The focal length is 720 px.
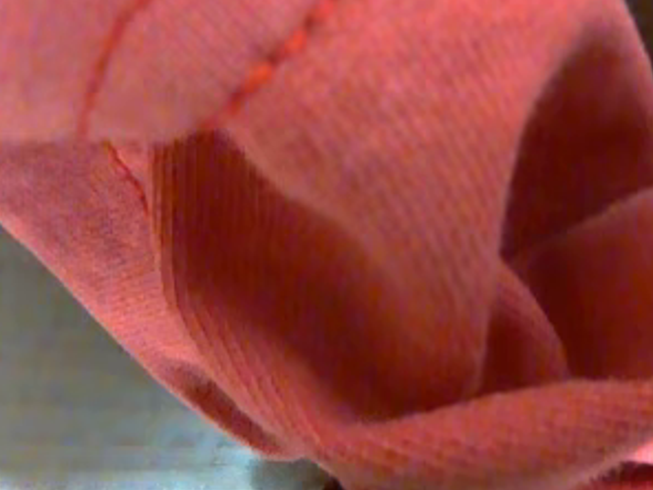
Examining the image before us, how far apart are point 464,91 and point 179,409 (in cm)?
5.4

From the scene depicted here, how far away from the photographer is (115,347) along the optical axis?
3.46 inches

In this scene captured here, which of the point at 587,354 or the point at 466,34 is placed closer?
the point at 466,34

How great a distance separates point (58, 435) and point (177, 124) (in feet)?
0.15

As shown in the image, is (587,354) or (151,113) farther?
(587,354)

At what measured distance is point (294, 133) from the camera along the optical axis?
0.07 meters

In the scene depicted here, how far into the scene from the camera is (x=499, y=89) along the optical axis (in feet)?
0.22

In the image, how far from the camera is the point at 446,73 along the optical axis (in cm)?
6.5

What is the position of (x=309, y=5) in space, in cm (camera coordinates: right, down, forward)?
(-0.1, -2.1, 6.4)

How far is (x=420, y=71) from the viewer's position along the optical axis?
6.5 cm

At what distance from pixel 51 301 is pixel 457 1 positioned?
55 millimetres

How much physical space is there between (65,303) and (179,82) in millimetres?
33

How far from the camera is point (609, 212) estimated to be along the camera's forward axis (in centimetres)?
8.2

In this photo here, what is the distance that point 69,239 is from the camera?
0.08 meters

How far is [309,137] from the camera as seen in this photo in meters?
0.07

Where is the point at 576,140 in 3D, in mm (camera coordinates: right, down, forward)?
(29, -12, 79)

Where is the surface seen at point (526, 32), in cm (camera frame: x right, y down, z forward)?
(1.9, -2.0, 6.5)

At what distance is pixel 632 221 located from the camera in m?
0.08

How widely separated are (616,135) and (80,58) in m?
0.06
